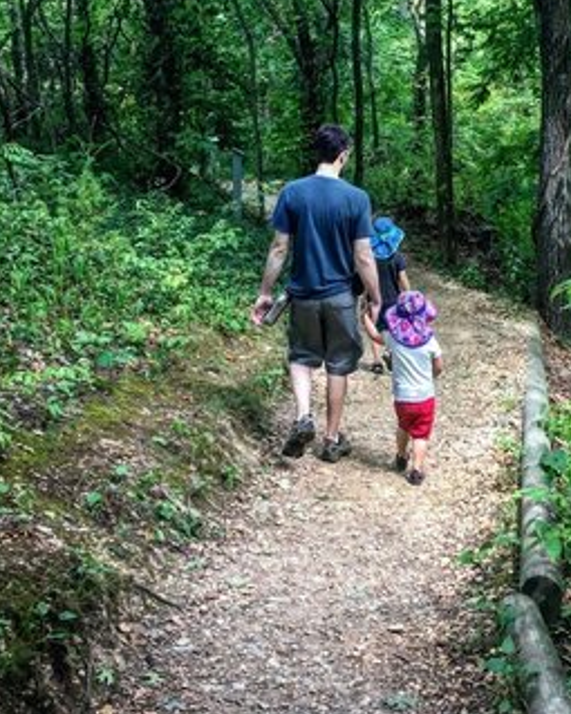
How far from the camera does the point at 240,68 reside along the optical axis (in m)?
15.2

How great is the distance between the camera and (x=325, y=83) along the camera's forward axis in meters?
17.7

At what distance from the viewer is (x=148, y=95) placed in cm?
1461

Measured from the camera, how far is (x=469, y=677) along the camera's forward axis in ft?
13.9

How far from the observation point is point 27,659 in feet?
12.5

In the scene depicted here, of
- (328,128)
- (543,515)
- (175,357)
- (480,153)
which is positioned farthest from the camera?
(480,153)

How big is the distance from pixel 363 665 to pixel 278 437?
3048 millimetres

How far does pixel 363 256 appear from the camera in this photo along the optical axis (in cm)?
630

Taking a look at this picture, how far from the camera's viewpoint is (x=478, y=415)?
812 centimetres

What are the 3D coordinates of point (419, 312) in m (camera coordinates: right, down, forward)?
(1.01, -0.34, 6.48)

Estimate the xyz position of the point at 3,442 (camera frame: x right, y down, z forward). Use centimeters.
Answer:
(-155, 45, 509)

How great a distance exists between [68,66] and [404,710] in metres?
14.2

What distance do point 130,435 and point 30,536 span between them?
1422mm

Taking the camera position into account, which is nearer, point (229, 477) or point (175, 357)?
point (229, 477)

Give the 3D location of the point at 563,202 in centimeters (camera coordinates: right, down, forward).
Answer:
(370, -205, 1111)

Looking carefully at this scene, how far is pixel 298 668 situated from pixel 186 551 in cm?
118

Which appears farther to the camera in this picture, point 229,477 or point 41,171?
point 41,171

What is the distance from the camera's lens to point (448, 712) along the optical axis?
4.06 meters

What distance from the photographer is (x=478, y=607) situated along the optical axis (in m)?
4.70

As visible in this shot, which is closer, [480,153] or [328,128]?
[328,128]

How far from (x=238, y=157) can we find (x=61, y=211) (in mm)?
4978

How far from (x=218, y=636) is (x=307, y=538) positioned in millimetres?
1220

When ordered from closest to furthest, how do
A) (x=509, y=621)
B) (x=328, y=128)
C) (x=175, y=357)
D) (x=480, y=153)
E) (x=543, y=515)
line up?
(x=509, y=621) → (x=543, y=515) → (x=328, y=128) → (x=175, y=357) → (x=480, y=153)
